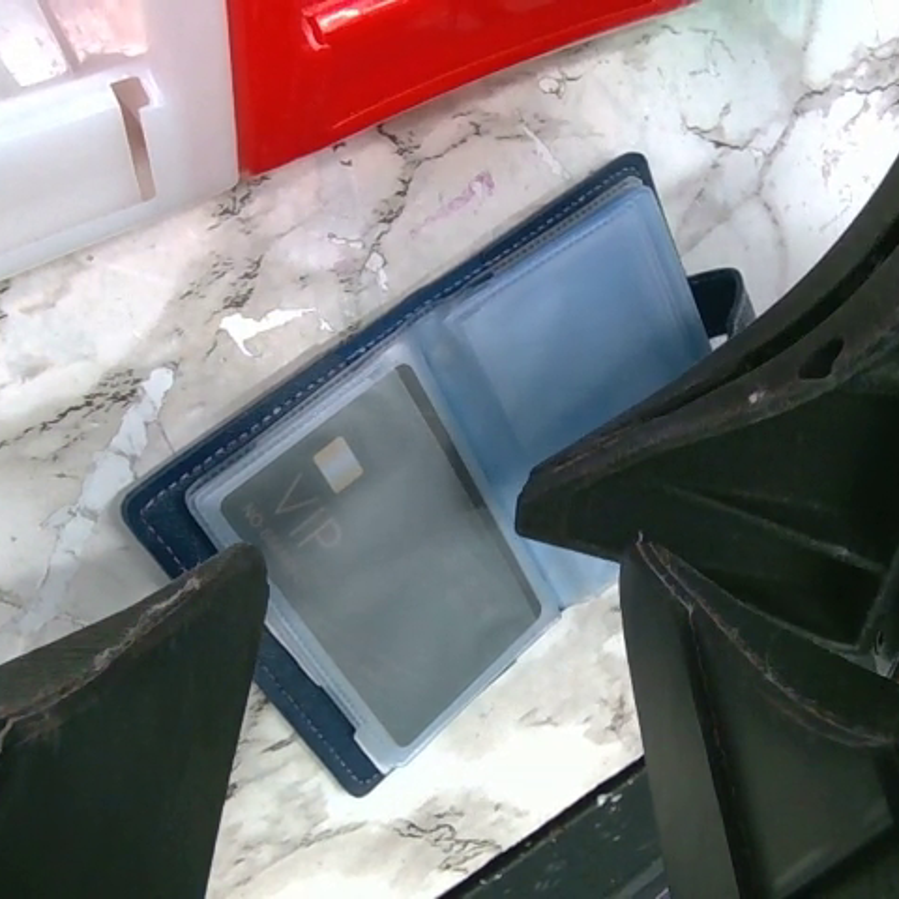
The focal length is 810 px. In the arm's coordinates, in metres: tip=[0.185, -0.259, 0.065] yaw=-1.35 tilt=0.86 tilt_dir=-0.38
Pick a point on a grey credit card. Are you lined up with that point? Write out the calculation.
Grey credit card: at (364, 515)
Going straight down, the gripper lands at: (339, 506)
Gap right in the picture ≈ 0.006 m
Gap up in the picture ≈ -0.003 m
Picture right, in the arm's axes = (cos(yaw), sin(yaw)) = (cos(-1.35), sin(-1.35)) = (0.219, -0.976)
Picture up, in the arm's axes = (-sin(yaw), cos(yaw)) = (0.976, 0.219)
Move = gap right × picture right + gap up × picture up = 0.006 × (0.219, -0.976) + (-0.003) × (0.976, 0.219) = (-0.002, -0.007) m
Goal = tip + move = (0.185, -0.259) + (-0.002, -0.007) = (0.183, -0.266) m
Length of the move = √((-0.002)² + (-0.007)²) = 0.007 m
Lined up (within 0.02 m)? 0.007 < 0.02, so yes
